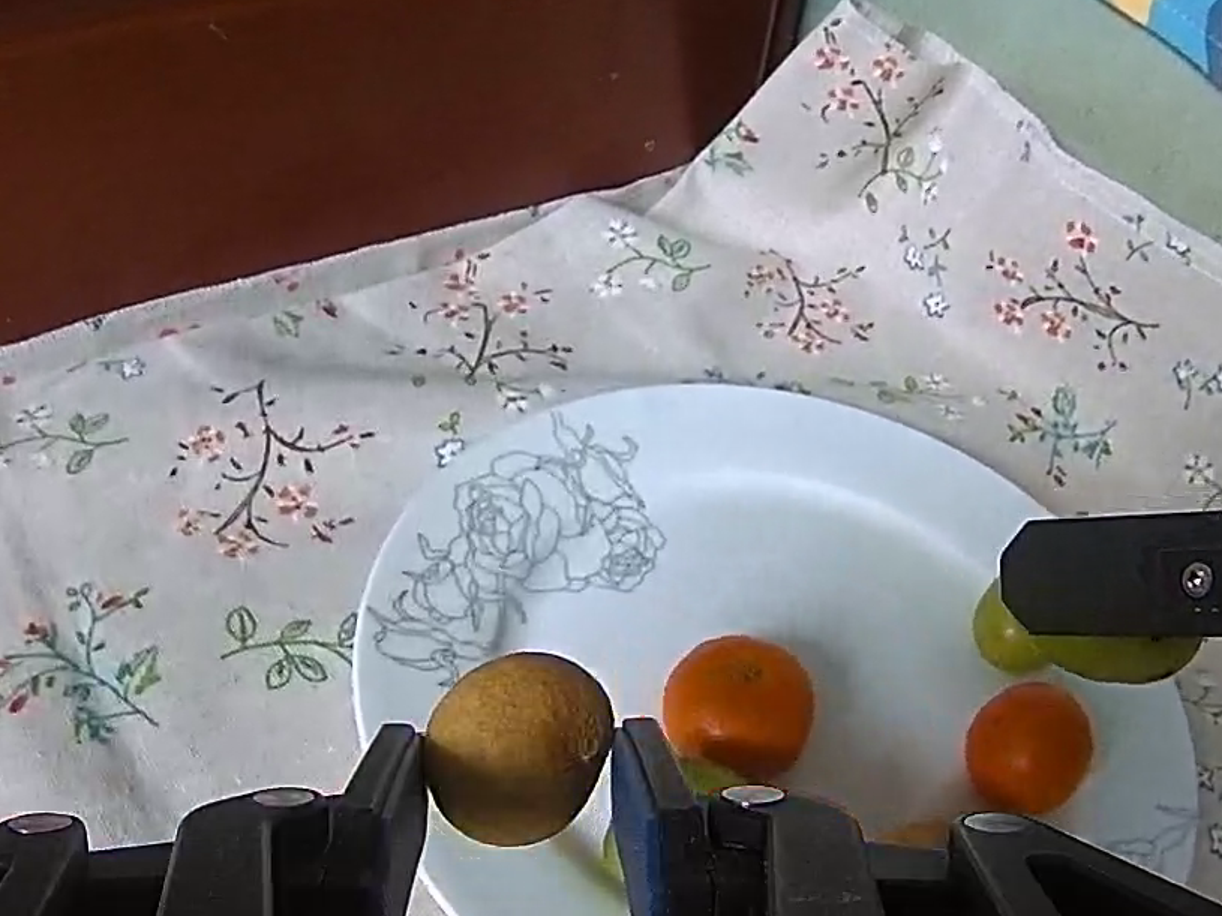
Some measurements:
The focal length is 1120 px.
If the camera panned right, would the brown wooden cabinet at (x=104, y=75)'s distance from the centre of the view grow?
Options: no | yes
yes
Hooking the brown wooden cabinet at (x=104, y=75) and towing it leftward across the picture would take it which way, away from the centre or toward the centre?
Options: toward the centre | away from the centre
away from the centre
